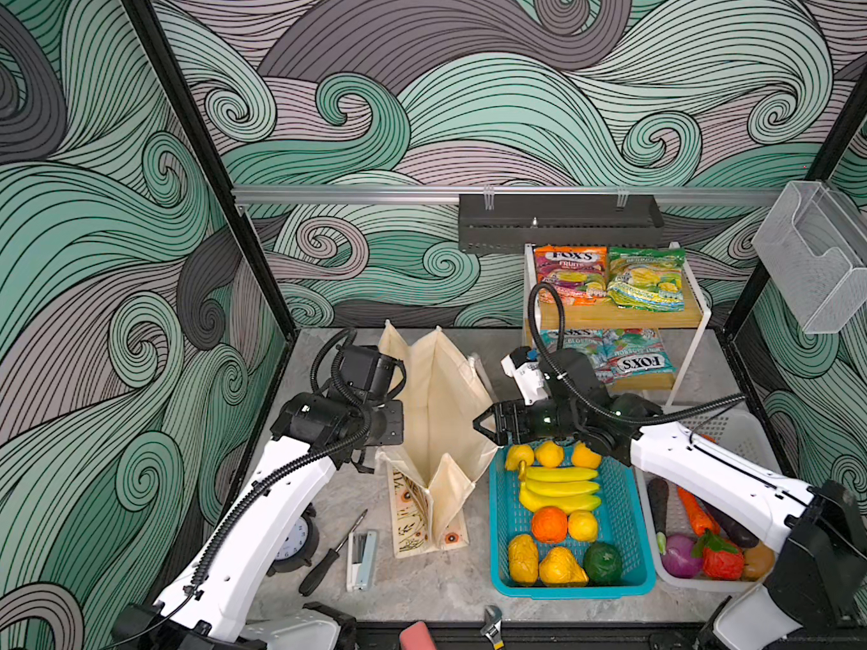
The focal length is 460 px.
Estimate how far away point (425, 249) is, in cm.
110.0
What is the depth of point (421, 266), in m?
1.134
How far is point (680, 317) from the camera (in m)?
0.777
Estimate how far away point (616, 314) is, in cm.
79.6
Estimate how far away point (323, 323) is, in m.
1.258
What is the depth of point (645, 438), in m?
0.546
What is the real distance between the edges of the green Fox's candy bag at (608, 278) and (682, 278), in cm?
12.1
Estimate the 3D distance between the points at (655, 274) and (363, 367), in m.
0.523
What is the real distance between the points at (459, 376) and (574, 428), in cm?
29.5
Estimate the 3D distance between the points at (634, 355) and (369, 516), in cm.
61.2
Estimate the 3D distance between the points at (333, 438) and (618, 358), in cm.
61.4
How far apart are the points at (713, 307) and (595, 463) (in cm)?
59.9
